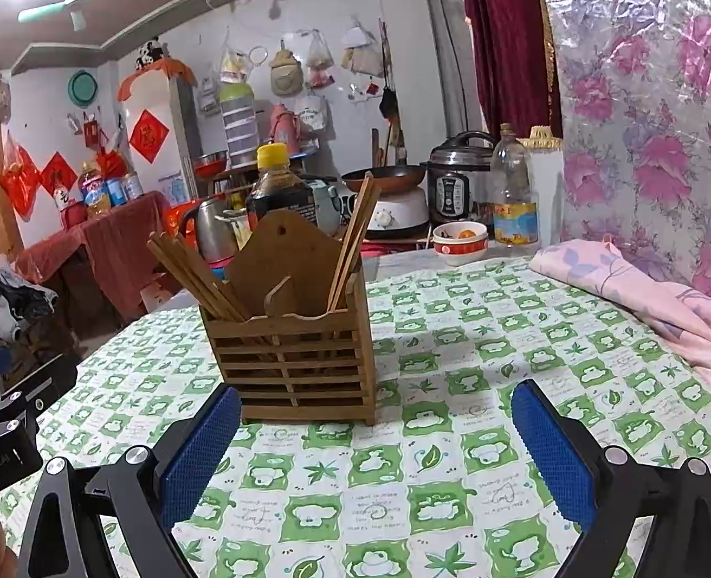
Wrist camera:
Is the bowl at (460,239) less than 100 cm out from the lens? Yes or no?
Yes.

distance from camera to the pink cloth at (647,296) (cm)? Use a full sentence.
The estimated depth of the pink cloth at (647,296) from the camera is 31.8 cm.

camera to point (420,527) distance pls
[cm] Use a full sentence.
Measured from the camera, point (420,527) is 18.1 cm away.

Find the distance between point (196,70) and the camera. [cm] Use a full sentence.
The depth of point (196,70) is 209.3 cm.

From the camera's point of view, is point (522,296) more than 79 cm away? Yes or no?
No.

Is point (174,57) nearer the camera than point (355,330), or is it the reverse? Use a full sentence.
Between point (174,57) and point (355,330), the one more in the foreground is point (355,330).

What's the distance to point (487,535) from the camera position (cm)? Use a full sentence.
The picture puts point (487,535) at a depth of 16.1 cm.

Say the depth of point (361,217). [cm] Use a full sentence.
From the viewpoint of this photo, point (361,217) is 27.4 cm away.

